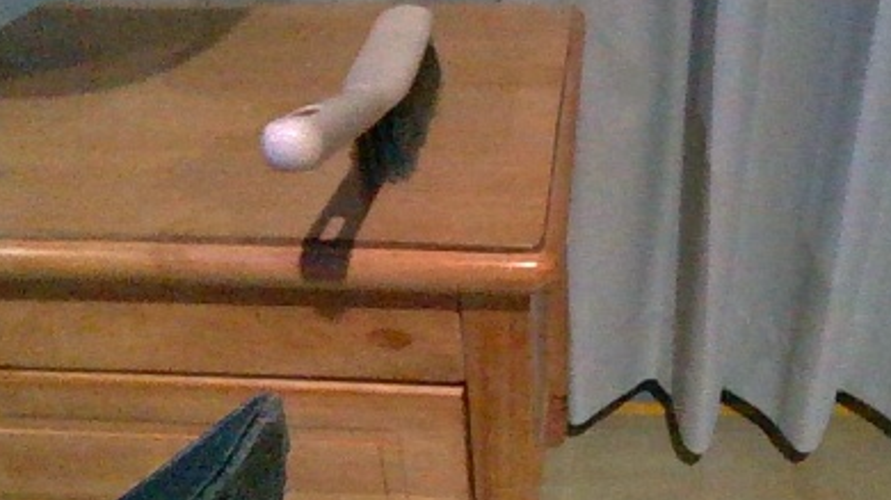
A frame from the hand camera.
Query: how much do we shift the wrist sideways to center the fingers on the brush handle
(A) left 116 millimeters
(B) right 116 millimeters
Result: A
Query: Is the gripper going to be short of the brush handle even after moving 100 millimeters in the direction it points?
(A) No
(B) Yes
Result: B
